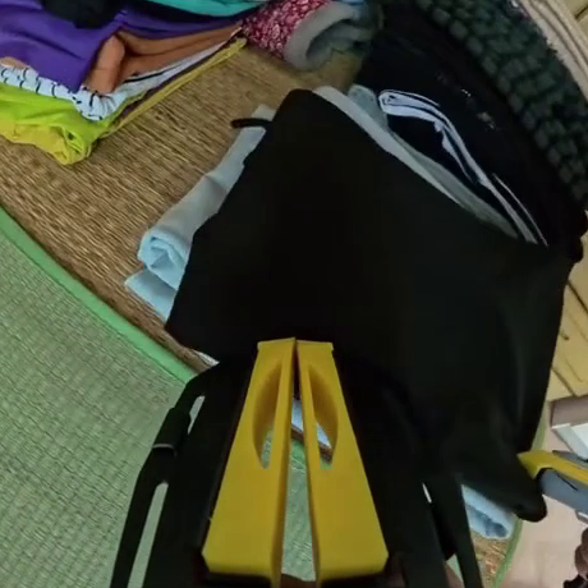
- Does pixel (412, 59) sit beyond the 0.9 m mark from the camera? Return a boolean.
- false
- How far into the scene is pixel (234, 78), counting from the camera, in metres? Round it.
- 0.47 m
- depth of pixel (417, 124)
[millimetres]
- 479 mm
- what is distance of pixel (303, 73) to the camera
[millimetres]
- 544 mm
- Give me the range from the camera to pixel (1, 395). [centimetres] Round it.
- 21 cm
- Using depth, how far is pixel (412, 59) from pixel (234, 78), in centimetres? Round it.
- 25 cm
